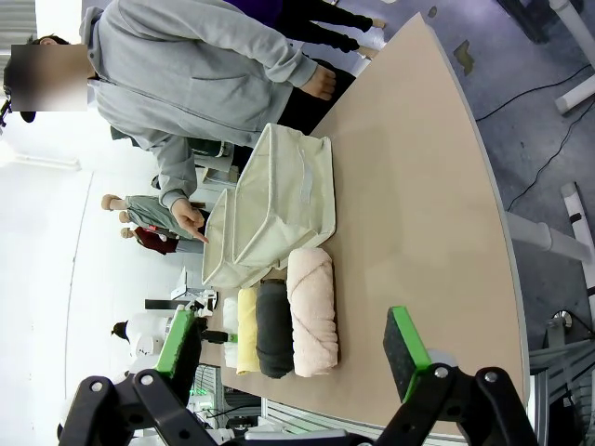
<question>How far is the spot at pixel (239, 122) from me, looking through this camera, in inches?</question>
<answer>33.7 in</answer>
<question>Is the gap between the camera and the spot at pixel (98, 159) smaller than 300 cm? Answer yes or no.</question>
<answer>no</answer>
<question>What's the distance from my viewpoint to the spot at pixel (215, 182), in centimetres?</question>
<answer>394.3 cm</answer>
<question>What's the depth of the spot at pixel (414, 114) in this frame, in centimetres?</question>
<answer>44.9 cm</answer>
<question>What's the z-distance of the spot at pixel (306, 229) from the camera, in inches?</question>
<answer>22.9 in</answer>
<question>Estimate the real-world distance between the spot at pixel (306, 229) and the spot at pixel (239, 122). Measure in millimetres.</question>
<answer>430 mm</answer>
